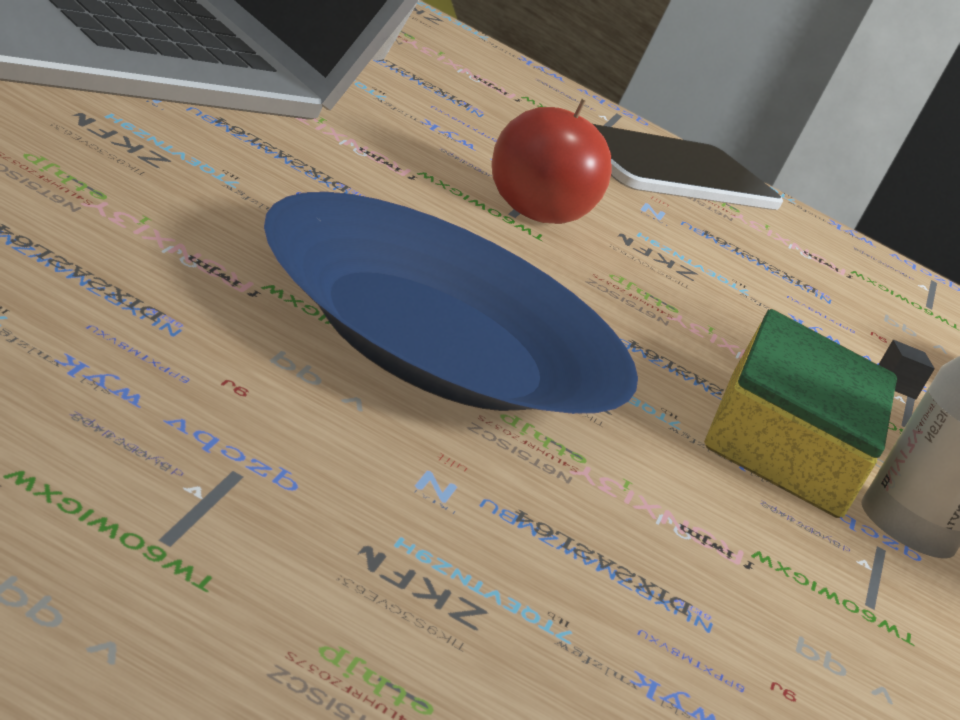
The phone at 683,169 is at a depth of 4.0 feet.
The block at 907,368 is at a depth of 3.5 feet.
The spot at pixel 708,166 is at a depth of 4.1 feet.
